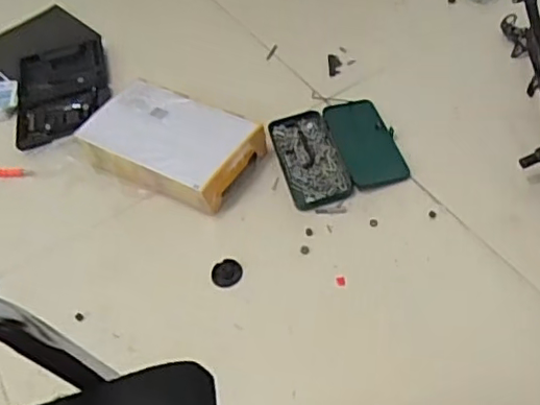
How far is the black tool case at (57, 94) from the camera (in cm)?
141.7
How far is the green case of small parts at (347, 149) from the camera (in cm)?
128.4
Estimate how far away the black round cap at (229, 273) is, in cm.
111.0
